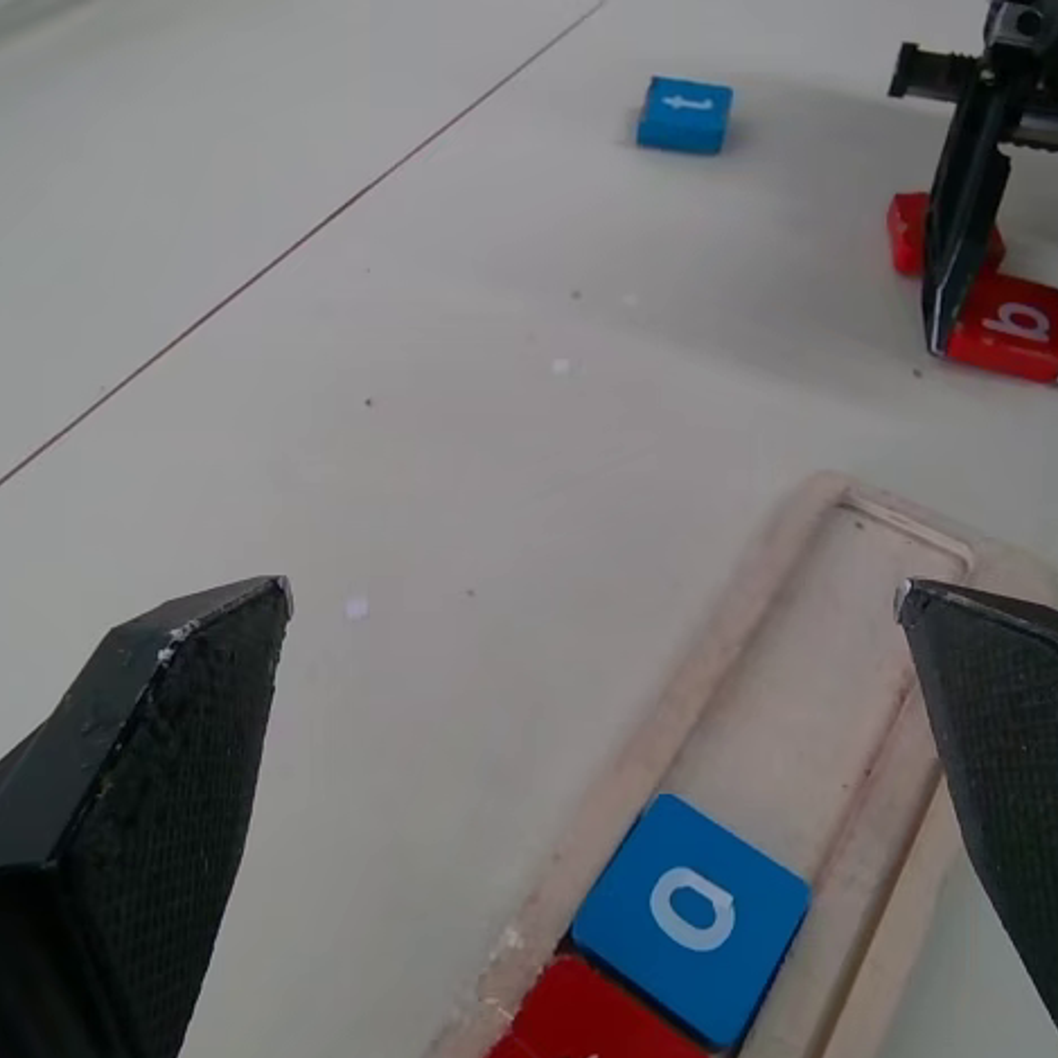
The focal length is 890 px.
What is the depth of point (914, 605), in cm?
9.7
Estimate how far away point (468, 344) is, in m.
0.238
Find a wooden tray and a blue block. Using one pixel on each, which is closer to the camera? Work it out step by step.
Wooden tray: at (788, 727), depth ≈ 17.1 cm
Blue block: at (691, 914), depth ≈ 14.7 cm
Compare the depths: 14.7 < 17.1
Closer to the camera: blue block
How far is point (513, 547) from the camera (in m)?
0.197
